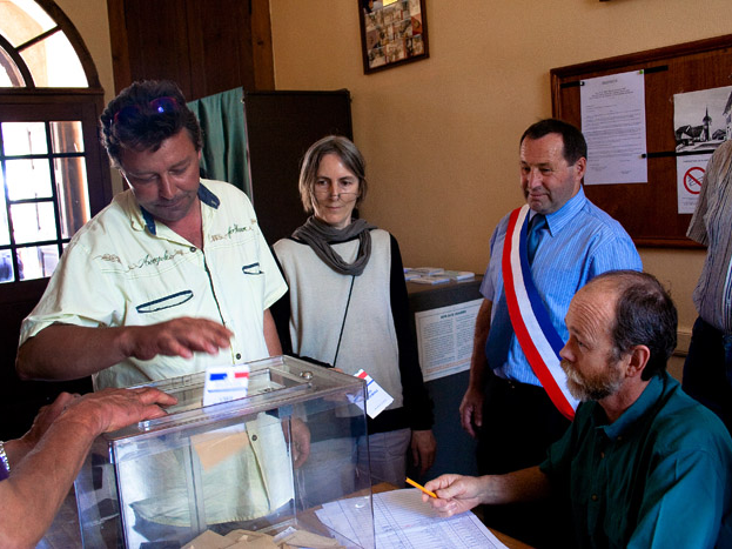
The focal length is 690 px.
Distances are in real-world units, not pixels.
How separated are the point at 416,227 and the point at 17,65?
2.66 m

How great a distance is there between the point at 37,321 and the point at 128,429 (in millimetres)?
477

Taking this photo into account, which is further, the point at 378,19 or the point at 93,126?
the point at 93,126

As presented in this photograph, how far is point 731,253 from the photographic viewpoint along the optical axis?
5.87ft

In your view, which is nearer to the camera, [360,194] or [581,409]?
[581,409]

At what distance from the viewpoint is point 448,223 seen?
3.28 metres

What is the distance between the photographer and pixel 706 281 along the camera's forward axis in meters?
1.89

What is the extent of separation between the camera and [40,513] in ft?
2.68

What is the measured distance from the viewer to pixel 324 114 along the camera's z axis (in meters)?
3.71

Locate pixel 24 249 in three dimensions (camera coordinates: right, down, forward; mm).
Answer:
(-2133, -154, 4298)

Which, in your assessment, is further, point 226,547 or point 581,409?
point 581,409

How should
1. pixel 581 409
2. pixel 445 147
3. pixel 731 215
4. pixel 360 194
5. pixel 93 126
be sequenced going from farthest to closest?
pixel 93 126, pixel 445 147, pixel 360 194, pixel 731 215, pixel 581 409

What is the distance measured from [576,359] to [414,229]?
2.24 meters

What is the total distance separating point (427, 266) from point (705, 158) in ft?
4.92

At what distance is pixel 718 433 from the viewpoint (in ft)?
3.75

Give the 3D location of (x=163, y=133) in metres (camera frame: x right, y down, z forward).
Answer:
(-0.41, -0.28, 1.38)

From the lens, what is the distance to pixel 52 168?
4.35m

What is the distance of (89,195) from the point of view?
4.40 meters

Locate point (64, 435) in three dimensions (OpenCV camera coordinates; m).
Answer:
(-0.40, 0.21, 0.92)

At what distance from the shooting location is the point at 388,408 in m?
2.06

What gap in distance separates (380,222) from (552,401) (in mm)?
1997

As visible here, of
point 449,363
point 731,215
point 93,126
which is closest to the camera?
point 731,215

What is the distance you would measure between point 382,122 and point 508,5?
0.99 meters
